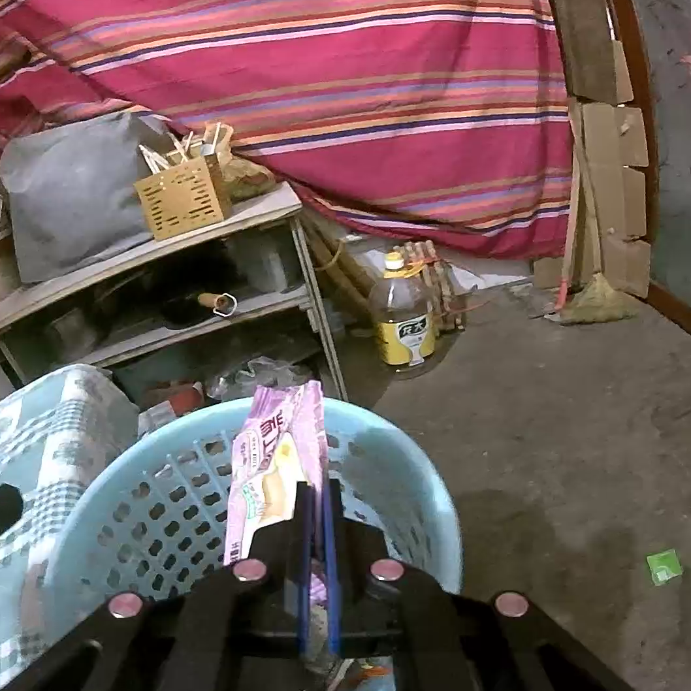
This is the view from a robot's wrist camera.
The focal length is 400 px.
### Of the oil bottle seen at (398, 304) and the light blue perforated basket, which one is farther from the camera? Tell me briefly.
That would be the oil bottle.

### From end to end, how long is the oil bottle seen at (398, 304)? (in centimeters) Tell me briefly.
It's 33.5 cm long.

